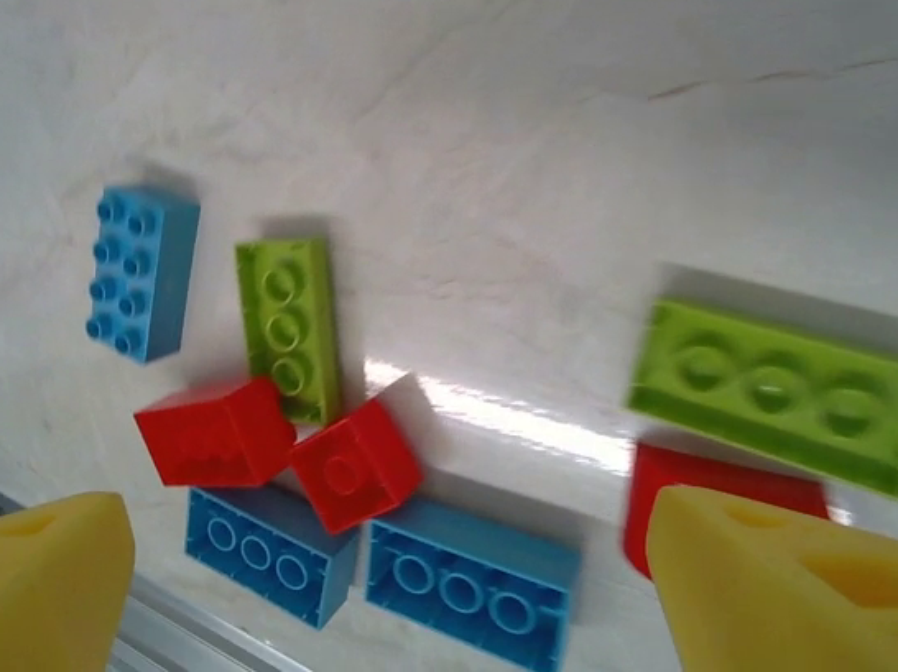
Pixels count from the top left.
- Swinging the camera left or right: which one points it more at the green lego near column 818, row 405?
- Right
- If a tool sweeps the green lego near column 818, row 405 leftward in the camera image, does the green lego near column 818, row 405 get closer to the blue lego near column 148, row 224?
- Yes
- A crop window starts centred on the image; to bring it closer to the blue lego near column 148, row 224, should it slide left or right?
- Left
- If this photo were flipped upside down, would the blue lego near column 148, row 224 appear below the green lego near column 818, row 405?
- Yes
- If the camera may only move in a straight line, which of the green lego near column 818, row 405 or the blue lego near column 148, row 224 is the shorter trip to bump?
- The green lego
